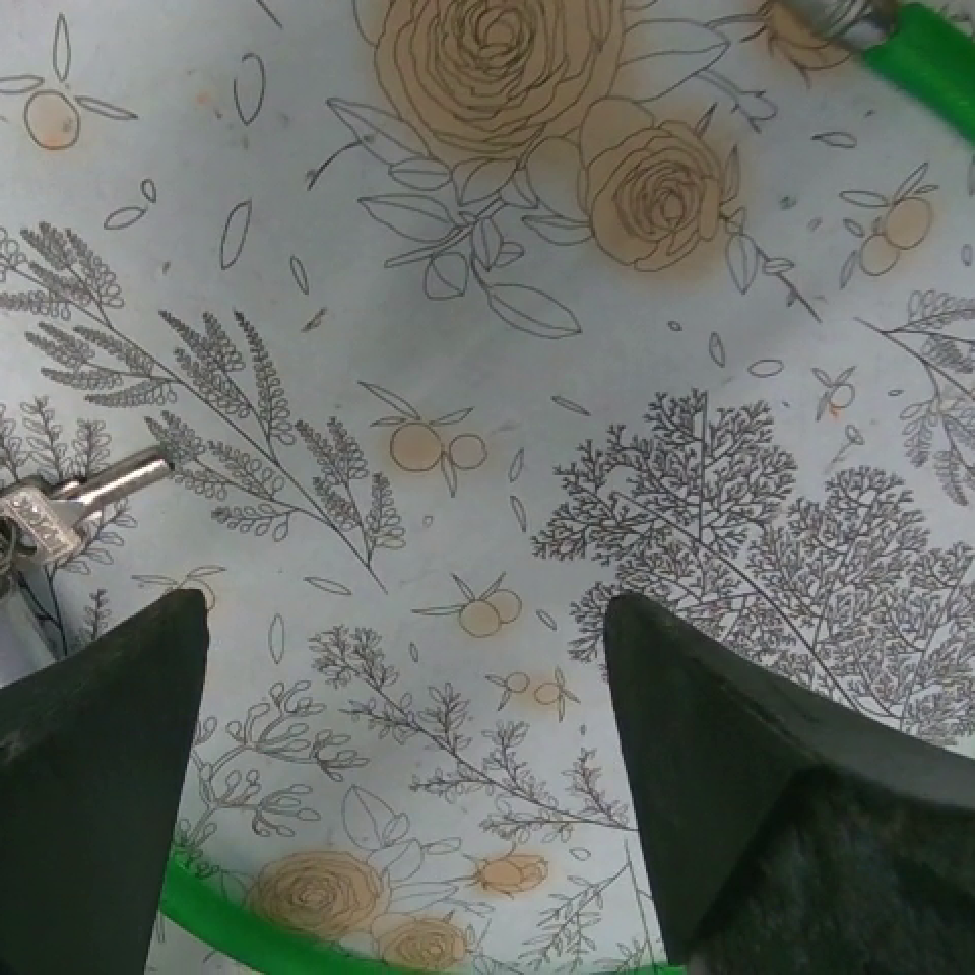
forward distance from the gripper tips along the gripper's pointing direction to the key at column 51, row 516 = 3 cm
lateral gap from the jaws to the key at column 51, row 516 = 7 cm to the left
